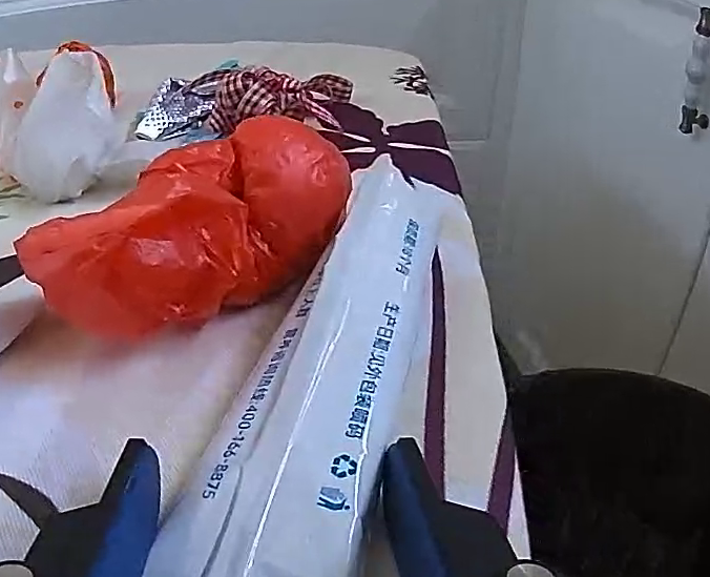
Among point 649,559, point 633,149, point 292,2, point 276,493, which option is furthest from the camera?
point 292,2

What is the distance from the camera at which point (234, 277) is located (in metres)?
0.16

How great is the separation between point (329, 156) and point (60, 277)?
0.08 m

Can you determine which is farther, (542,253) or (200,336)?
(542,253)

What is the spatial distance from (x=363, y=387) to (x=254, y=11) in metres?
0.69

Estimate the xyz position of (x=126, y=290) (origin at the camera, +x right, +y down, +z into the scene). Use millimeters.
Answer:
(-53, 0, 143)

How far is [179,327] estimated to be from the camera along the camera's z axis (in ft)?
0.56

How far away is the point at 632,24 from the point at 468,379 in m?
0.60

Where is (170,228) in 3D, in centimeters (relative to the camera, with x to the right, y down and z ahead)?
(-4.3, -1.4, 14.7)

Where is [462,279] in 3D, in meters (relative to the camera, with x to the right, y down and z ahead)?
(0.033, -0.003, 0.199)

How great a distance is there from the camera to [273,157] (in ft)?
0.56

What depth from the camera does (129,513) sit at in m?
0.10

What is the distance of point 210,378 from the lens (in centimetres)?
15.3

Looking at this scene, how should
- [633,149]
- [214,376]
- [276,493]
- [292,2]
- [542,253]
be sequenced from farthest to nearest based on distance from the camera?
[542,253], [292,2], [633,149], [214,376], [276,493]

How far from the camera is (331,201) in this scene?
0.582ft

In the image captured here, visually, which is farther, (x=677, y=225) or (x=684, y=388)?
(x=677, y=225)

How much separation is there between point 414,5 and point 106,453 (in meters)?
0.76

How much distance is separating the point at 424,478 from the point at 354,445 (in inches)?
0.76

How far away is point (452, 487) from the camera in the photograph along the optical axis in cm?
12.8

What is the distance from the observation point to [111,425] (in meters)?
0.14

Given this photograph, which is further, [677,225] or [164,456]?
[677,225]

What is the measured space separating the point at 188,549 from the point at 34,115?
0.587 ft

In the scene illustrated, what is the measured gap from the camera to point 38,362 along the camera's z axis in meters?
0.15
